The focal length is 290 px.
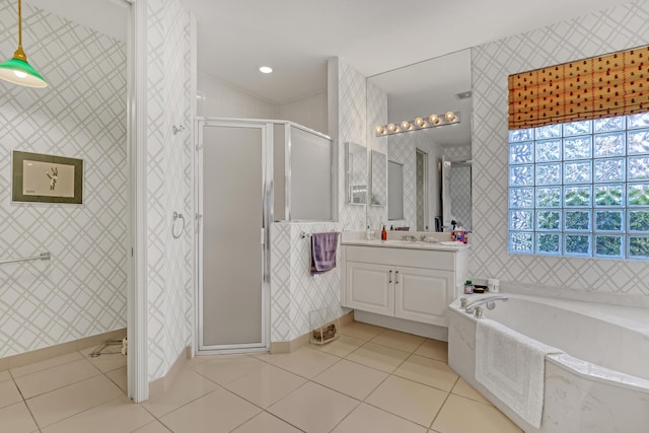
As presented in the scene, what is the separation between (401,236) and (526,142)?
149 centimetres

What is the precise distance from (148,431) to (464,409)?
5.90ft

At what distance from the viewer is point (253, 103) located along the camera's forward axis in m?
4.05

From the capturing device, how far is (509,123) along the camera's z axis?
2680 millimetres

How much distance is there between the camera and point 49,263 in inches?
95.3

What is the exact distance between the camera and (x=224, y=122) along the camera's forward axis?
2496 mm

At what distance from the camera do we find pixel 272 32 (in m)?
2.69

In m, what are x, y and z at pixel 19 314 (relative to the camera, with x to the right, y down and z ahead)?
(-2.35, 0.76, 2.26)

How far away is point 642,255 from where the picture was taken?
7.34 feet

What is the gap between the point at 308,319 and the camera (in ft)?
8.94

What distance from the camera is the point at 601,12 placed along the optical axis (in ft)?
7.68

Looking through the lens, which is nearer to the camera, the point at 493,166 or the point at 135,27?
the point at 135,27

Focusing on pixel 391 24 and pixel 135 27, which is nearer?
pixel 135 27

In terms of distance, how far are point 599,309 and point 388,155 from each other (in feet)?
7.57

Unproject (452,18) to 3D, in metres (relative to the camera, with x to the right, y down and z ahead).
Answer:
(1.07, -1.65, 2.44)

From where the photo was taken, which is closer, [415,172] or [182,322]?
[182,322]

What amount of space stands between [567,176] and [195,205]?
3.16m

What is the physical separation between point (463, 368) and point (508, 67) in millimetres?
2631

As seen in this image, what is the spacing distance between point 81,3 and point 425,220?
141 inches

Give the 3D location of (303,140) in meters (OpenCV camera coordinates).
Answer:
(-0.20, -0.73, 2.80)

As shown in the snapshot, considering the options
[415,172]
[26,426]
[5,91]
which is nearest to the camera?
[26,426]

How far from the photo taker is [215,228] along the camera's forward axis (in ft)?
8.13

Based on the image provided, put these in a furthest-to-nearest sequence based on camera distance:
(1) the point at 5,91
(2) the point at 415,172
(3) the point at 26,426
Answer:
1. (2) the point at 415,172
2. (1) the point at 5,91
3. (3) the point at 26,426
